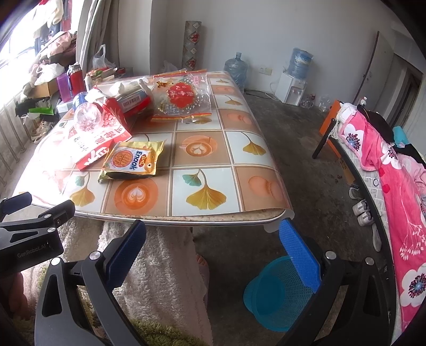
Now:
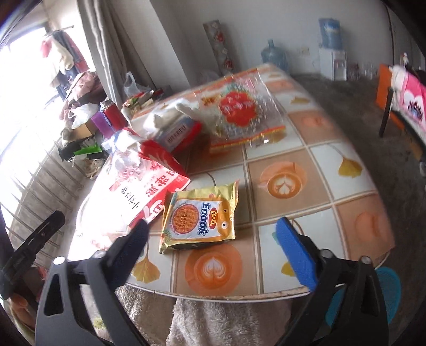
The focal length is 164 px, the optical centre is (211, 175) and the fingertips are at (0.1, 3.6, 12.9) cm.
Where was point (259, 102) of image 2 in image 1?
[198, 94]
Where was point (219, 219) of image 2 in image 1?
[146, 161]
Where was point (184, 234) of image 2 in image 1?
[119, 167]
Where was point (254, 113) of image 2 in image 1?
[191, 100]
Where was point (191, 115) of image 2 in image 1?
[147, 91]
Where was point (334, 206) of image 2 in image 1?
[233, 167]
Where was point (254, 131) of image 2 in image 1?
[188, 113]
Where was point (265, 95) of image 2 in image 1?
[204, 91]
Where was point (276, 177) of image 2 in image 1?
[194, 143]
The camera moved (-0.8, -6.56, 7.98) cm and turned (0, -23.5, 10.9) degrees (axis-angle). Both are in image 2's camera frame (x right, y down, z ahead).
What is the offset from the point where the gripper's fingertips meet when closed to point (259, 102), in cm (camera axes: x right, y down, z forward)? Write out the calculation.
Match in image 1: (198, 94)
Lens distortion: too large to triangulate
Depth: about 26.0 cm
Right of the camera: about 8.5 cm
Down from the camera: about -12.9 cm
Offset = (right, down, depth) - fingertips = (8.5, -12.9, 26.0) - (0.1, 3.6, 12.9) = (8.4, -16.5, 13.1) cm
Between the fingers? no
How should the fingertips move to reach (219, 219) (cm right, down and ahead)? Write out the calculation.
Match in image 1: (146, 161)
Lens distortion: small
Without the rotation = (146, 161) rotated by (0, 23.5, -10.9) degrees = (215, 167)
Parallax in y = 167 - 219 = -52 px
Pixels from centre = 167 - 175 = -8 px
Depth = (focal length * move down - pixels from centre * move ahead) / parallax = (164 * (-6.56) - (-8) * 7.98) / (-52) = (-1075.84 - (-63.84)) / (-52) = -1012 / (-52) = 19.5 cm
Right of the camera = (x - centre x) * depth / focal length = (219 - 211) * 19.5 / 164 = 1.0 cm
Down from the camera = (y - centre y) * depth / focal length = (219 - 175) * 19.5 / 164 = 5.2 cm
Offset = (right, down, depth) - fingertips = (1.0, 5.2, 19.5) - (0.1, 3.6, 12.9) = (0.9, 1.6, 6.6) cm
Between the fingers? no
